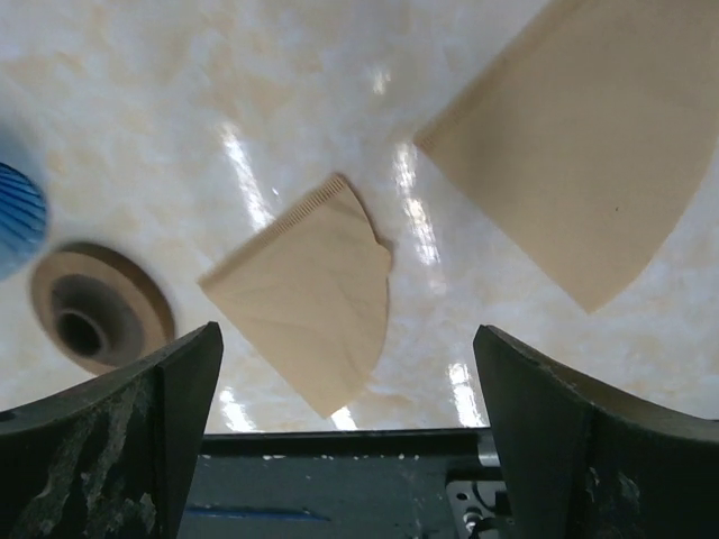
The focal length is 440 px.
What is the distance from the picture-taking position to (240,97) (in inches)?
8.13

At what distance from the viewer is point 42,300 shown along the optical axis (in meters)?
0.286

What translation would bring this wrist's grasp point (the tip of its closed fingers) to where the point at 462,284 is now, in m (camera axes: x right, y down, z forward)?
(0.056, -0.014, 0.073)

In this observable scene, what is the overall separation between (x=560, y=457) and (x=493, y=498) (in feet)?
0.712

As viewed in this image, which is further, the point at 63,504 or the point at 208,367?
the point at 208,367

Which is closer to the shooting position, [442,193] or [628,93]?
[628,93]

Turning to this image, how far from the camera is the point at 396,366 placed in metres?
0.256

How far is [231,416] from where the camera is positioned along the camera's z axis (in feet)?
1.022

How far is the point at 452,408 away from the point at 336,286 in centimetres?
10.1

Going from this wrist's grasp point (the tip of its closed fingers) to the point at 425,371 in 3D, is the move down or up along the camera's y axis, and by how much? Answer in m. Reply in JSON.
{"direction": "down", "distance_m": 0.036}

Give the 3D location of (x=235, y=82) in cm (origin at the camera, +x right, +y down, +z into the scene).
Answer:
(-5.8, -8.9, 20.4)

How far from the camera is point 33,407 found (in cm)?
8.0

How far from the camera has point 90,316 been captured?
267 mm

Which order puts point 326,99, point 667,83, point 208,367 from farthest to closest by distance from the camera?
1. point 326,99
2. point 667,83
3. point 208,367

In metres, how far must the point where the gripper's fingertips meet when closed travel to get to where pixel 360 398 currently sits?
0.138

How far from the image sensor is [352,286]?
238mm

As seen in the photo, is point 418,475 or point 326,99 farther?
point 418,475

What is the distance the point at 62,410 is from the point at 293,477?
10.84 inches

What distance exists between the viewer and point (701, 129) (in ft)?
0.550

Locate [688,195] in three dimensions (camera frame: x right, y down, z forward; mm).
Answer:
(135, -32, 179)

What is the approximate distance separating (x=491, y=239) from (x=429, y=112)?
0.214 ft

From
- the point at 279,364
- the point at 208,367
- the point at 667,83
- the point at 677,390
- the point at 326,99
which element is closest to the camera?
the point at 208,367

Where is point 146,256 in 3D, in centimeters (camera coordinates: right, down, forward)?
(-12.8, -1.0, 26.4)

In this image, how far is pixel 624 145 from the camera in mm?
176

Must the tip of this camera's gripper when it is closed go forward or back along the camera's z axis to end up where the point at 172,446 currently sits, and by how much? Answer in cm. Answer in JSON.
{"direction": "back", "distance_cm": 4.3}

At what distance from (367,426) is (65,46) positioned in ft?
0.880

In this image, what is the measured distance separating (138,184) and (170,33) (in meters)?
0.082
